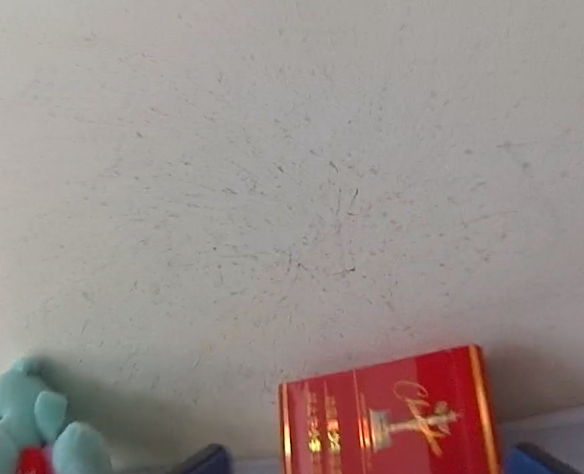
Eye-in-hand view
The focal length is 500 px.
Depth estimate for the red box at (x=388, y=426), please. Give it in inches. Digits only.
7
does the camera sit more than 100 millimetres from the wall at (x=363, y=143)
Yes.
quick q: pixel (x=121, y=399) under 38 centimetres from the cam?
Yes.
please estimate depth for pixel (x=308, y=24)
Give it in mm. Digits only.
159
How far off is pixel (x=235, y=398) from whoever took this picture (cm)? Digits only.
23
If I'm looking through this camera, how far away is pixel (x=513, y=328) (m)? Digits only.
0.18
